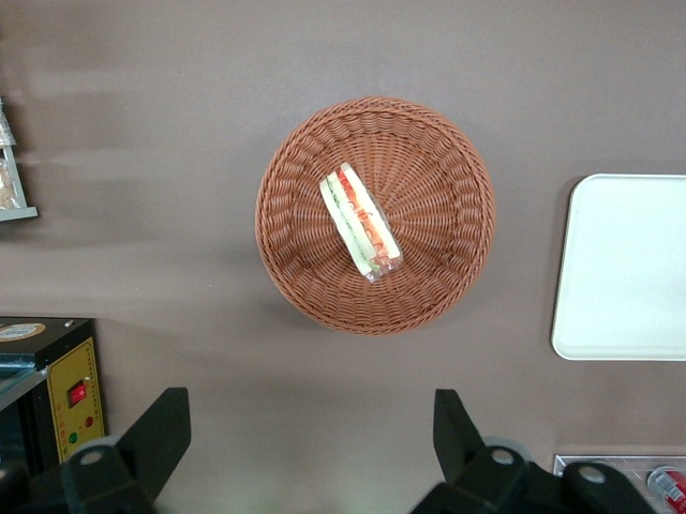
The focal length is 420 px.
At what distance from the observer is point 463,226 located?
54.0 centimetres

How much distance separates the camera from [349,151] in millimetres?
530

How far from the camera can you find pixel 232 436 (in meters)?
0.64

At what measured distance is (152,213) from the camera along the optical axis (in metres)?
0.56

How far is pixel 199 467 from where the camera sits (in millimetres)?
653

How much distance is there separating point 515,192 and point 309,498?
56.6cm

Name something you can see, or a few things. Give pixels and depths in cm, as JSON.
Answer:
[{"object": "basket", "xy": [455, 209], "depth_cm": 54.4}, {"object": "sandwich", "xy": [361, 222], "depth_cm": 47.1}, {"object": "tray", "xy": [627, 269], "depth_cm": 57.9}]

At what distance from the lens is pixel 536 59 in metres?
0.52

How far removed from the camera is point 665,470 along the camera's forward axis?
63.8 cm

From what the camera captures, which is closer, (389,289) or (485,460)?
(485,460)

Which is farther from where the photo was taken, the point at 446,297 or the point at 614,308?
the point at 614,308

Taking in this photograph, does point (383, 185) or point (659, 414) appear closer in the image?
point (383, 185)

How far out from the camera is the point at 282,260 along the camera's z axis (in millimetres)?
536

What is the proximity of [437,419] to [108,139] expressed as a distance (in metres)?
0.57

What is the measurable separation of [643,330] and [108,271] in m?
0.77

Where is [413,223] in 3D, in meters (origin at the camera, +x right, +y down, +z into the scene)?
(0.089, -0.052, 0.548)

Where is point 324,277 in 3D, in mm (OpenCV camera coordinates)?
(-29, 21, 569)

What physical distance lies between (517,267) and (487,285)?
48 mm
